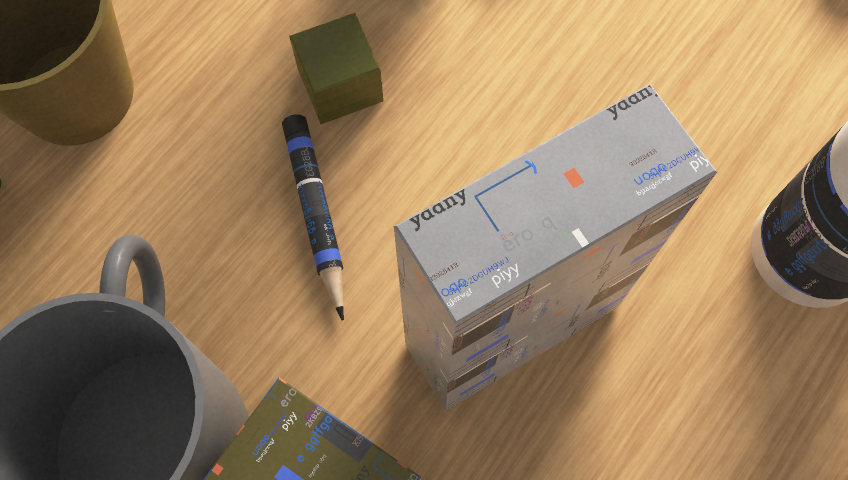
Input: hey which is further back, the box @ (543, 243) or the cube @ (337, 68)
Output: the cube
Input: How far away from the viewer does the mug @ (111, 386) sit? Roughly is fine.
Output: around 17 in
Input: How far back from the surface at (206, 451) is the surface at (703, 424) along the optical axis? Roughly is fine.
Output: around 3 in
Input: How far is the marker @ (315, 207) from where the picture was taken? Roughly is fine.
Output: around 18 in
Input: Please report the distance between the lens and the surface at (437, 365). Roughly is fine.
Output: around 15 in
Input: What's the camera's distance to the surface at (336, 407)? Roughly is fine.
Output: around 17 in
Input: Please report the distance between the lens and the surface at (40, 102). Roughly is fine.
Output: around 16 in
